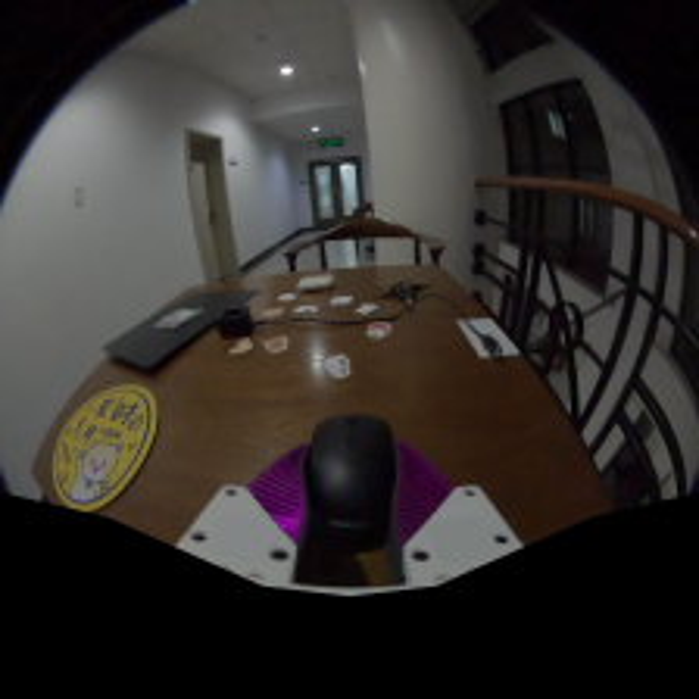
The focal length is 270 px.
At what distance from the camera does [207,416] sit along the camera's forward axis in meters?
0.25

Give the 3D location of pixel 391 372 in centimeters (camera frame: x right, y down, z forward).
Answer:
(4.5, 2.6, 29.2)

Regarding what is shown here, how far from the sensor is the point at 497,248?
1.45 metres

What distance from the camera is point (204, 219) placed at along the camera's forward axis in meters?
2.87

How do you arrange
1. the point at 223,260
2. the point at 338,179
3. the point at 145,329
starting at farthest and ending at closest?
the point at 338,179
the point at 223,260
the point at 145,329

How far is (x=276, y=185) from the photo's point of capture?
4.70m

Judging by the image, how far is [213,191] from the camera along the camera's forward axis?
2.86 m

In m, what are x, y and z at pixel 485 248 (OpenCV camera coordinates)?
(0.770, -0.573, 1.346)

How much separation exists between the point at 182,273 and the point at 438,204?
233.2cm

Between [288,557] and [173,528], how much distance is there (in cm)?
15.0

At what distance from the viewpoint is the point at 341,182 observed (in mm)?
5883

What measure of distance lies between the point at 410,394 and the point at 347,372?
0.246 ft

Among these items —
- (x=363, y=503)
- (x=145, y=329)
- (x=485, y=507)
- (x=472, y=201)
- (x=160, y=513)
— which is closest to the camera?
(x=485, y=507)

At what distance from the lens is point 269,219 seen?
15.010 ft

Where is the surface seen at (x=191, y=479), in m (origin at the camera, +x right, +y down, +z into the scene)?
(-0.133, 0.110, 0.181)

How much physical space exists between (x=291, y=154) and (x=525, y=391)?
24.121 ft

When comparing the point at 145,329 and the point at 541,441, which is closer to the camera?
the point at 541,441

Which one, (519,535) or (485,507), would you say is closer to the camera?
(485,507)

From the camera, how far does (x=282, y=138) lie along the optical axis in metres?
4.63

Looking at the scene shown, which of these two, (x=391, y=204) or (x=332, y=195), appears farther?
(x=332, y=195)

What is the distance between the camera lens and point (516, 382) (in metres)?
0.26

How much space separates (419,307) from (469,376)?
0.19 metres

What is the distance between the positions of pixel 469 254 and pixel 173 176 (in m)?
2.66
